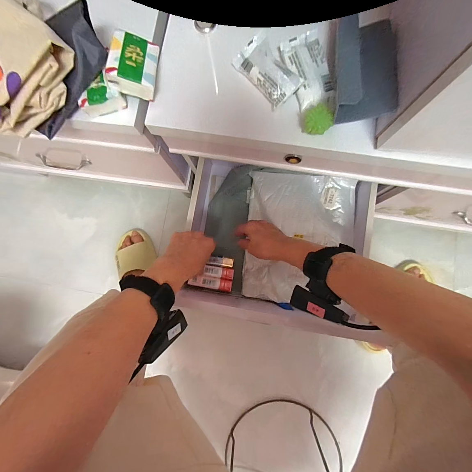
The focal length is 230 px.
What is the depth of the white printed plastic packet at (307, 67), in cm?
28.9
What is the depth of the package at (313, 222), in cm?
48.3
